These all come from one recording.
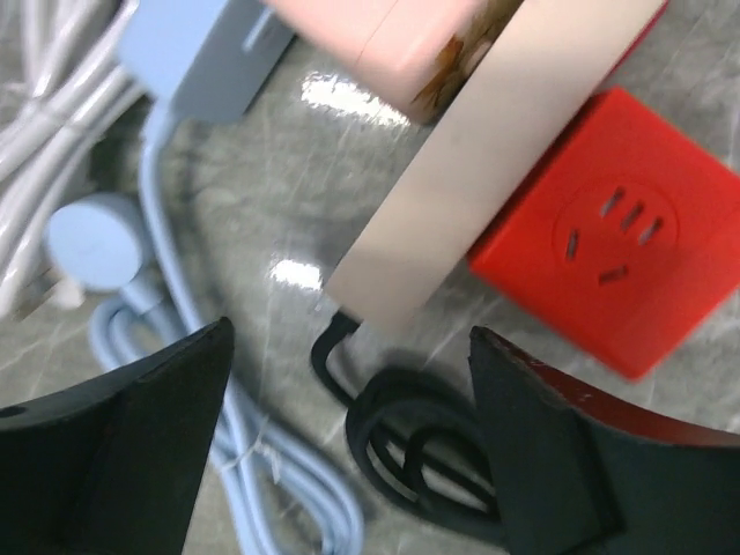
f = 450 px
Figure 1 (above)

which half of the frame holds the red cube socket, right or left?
right
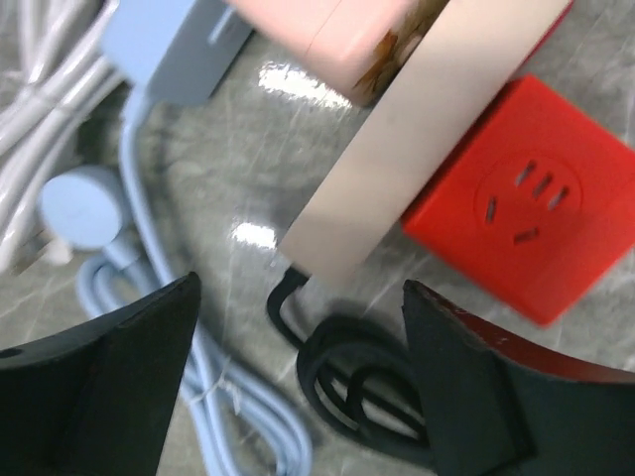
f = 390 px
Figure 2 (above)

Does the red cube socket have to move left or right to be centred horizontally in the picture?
left
